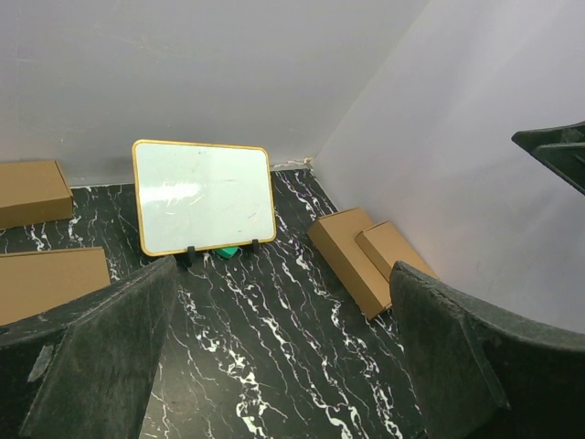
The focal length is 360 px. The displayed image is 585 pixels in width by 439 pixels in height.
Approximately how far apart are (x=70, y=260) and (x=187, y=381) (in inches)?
10.13

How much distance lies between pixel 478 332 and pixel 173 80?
27.44 inches

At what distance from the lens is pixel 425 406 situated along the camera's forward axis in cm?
10.9

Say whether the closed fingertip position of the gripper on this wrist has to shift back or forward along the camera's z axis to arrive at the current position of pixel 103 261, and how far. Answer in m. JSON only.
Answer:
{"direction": "forward", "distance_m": 0.402}

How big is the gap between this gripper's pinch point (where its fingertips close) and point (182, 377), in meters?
0.495

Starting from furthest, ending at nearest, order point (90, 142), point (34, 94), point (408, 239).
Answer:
point (408, 239)
point (90, 142)
point (34, 94)

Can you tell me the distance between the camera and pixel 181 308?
63.1 centimetres

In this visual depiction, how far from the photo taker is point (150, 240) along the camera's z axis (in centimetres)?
63.8

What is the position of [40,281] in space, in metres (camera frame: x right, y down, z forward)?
(-0.340, 0.082, 0.491)

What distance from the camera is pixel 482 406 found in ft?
0.255

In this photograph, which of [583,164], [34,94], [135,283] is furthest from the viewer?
[34,94]

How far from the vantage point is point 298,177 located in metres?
1.056

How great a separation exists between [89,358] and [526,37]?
0.897 meters

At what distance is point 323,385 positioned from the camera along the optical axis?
0.665 metres

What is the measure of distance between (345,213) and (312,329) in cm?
33.6

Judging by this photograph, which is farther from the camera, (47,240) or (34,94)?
(47,240)

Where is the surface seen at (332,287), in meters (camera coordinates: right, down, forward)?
(0.108, 0.154, 0.838)

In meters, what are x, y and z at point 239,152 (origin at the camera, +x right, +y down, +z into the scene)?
(-0.099, -0.149, 0.771)

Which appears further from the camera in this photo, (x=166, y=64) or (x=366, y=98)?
(x=366, y=98)

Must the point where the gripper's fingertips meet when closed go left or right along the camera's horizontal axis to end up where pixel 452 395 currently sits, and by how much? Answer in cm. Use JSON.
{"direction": "right", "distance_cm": 4.5}

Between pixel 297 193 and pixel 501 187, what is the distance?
19.50 inches

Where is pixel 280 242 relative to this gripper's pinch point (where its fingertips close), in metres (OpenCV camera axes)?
(-0.012, 0.031, 0.701)

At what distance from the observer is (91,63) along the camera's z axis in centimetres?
55.7

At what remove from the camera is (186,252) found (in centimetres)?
68.1

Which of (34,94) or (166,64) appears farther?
(166,64)

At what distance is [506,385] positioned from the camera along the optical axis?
0.069 metres

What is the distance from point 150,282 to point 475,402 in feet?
0.327
